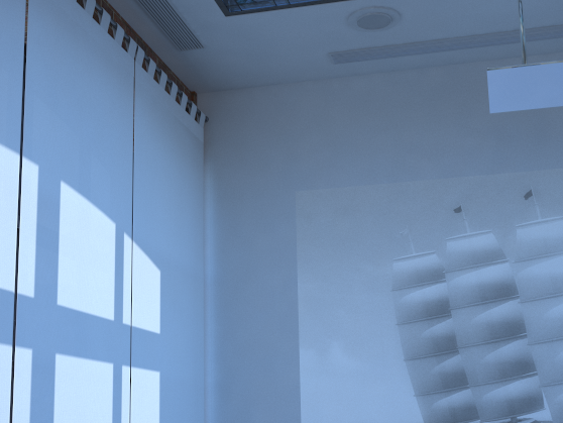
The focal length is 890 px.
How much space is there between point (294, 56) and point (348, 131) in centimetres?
73

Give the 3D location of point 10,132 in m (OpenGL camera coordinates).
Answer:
(-1.28, 0.37, -4.28)

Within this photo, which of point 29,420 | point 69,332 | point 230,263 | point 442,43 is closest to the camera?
point 29,420

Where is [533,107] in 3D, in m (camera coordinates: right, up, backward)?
(1.49, 0.61, -5.29)

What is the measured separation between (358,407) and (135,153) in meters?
2.42

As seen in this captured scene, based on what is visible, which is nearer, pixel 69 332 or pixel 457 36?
pixel 69 332

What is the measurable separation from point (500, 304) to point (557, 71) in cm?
180

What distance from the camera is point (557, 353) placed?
20.2 feet

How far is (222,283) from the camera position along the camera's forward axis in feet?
22.6

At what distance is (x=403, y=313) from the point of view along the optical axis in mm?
6499

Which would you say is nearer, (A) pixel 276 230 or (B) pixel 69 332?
(B) pixel 69 332

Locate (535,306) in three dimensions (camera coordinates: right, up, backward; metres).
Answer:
(1.80, -0.67, -6.28)

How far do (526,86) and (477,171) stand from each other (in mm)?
1331

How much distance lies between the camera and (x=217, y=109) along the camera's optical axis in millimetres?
7256

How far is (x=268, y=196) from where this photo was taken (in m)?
6.97

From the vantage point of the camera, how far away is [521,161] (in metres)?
6.56

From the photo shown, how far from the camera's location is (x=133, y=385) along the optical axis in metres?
5.40

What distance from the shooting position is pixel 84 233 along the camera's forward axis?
494 centimetres

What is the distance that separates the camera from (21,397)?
415cm

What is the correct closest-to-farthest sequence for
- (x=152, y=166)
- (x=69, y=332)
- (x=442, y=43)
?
(x=69, y=332), (x=152, y=166), (x=442, y=43)

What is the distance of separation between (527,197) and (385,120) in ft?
3.99

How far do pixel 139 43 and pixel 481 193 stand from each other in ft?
8.78

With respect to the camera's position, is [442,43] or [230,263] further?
[230,263]
